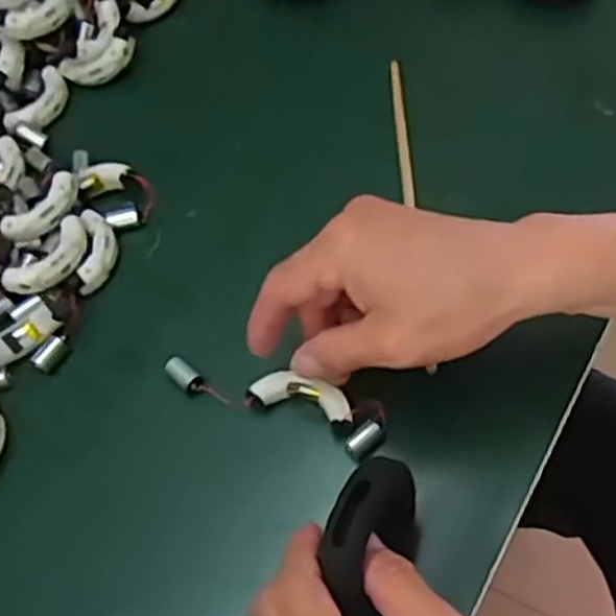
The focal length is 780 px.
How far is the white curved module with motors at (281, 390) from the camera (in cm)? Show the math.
Edges: (173, 356), (384, 440)
True size ≈ 12.2 cm
Size in the image = √((384 − 173)² + (440 − 356)²) = 227 px
Depth = focal length × true size ÷ size in the image = 780 × 12.2 ÷ 227 = 41.9 cm
